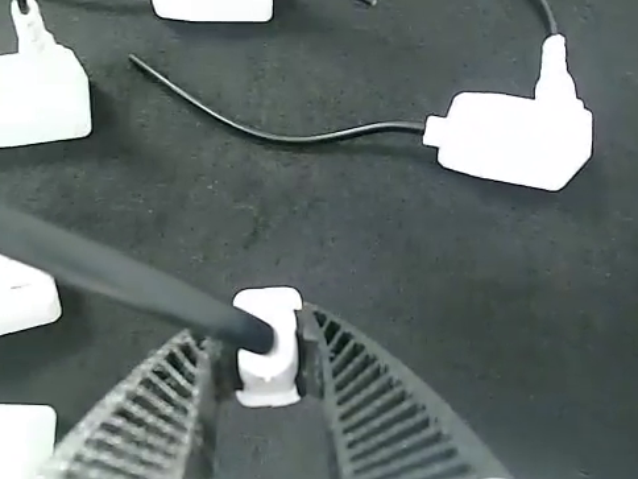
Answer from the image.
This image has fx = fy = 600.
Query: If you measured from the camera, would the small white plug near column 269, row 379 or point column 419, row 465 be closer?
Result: point column 419, row 465
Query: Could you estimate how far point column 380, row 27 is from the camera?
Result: roughly 255 mm
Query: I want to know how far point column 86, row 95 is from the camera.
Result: roughly 230 mm
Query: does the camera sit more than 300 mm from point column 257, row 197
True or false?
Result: false
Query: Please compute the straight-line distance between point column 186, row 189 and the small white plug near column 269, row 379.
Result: roughly 127 mm
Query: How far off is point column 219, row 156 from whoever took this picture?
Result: roughly 235 mm
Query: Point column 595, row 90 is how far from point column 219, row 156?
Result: roughly 154 mm
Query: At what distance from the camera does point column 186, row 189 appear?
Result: roughly 230 mm
